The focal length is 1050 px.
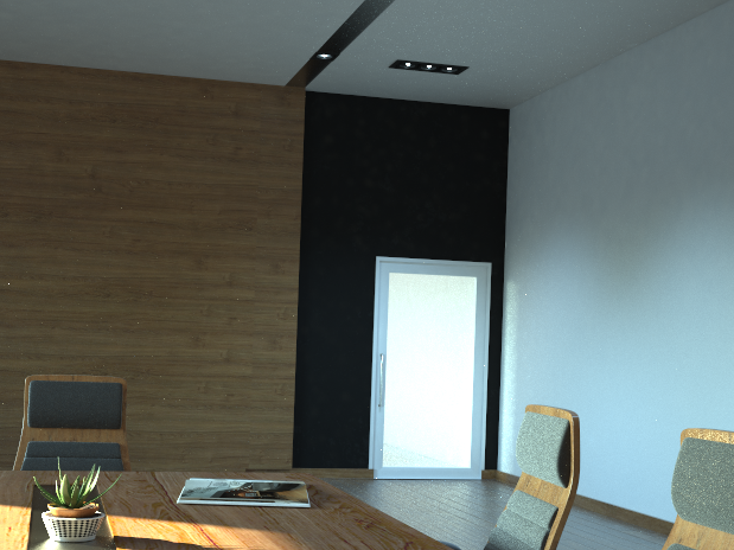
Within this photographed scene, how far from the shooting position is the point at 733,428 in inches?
278

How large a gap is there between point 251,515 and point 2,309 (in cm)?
691

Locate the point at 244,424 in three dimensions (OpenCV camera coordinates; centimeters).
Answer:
(-114, 140, 970)

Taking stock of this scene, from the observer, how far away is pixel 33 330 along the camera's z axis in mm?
9190

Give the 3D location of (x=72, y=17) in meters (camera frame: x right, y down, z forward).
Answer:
(-2.24, -1.97, 8.00)

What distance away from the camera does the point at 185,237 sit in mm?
9638

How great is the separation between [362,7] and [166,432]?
4205 mm

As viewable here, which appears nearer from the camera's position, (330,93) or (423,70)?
(423,70)

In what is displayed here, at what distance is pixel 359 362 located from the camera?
33.4 feet

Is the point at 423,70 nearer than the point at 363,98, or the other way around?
the point at 423,70

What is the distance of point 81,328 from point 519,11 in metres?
4.63

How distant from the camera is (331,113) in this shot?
33.5 feet

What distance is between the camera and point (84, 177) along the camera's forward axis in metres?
9.40

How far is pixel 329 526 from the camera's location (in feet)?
8.96

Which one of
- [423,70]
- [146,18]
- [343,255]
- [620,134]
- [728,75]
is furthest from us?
[343,255]

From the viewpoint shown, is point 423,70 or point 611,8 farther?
point 423,70

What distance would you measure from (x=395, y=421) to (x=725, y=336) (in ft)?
12.6

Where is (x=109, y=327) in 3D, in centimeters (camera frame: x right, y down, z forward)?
(-234, 48, 939)

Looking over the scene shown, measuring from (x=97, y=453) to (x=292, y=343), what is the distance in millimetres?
5873

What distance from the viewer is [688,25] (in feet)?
25.9

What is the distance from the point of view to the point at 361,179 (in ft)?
33.7

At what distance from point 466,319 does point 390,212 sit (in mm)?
1311

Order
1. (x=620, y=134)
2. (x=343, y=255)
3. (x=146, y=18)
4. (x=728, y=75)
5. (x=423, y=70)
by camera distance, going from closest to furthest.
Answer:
(x=728, y=75) < (x=146, y=18) < (x=620, y=134) < (x=423, y=70) < (x=343, y=255)
